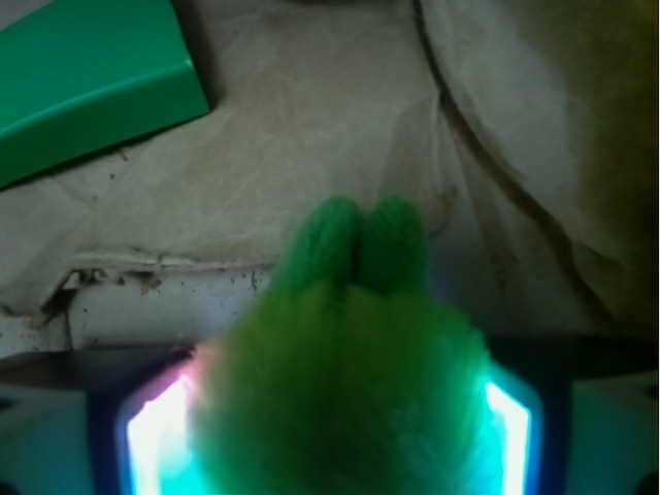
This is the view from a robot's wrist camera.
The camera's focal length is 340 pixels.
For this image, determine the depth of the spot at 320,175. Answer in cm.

6.7 centimetres.

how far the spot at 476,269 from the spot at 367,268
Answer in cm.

2.9 centimetres.

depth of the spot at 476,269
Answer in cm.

7.1 centimetres.

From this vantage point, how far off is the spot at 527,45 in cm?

6.0 centimetres.

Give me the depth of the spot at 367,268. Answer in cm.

5.8 centimetres.

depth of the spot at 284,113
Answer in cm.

7.1 centimetres.

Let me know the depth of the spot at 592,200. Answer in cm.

6.1 centimetres.

